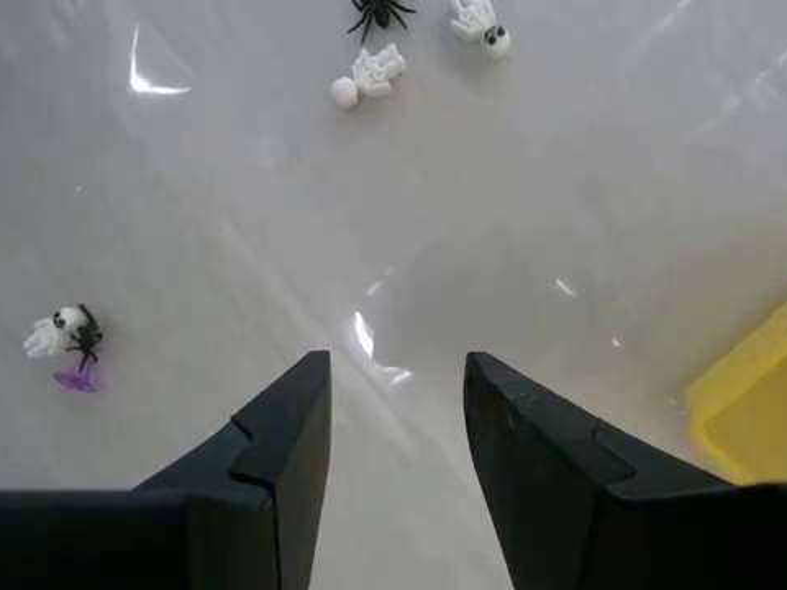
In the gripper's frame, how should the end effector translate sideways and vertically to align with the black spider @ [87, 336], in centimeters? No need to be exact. left 15, down 6
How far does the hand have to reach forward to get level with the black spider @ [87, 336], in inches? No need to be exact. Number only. 6
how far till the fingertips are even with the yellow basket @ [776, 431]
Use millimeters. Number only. 78
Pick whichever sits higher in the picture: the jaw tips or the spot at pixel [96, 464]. The jaw tips
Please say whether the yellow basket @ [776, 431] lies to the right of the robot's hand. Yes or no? Yes
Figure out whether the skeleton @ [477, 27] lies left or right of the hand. right
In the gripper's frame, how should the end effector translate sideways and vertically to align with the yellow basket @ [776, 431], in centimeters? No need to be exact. right 15, down 7
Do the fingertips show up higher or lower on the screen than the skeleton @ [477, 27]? Lower
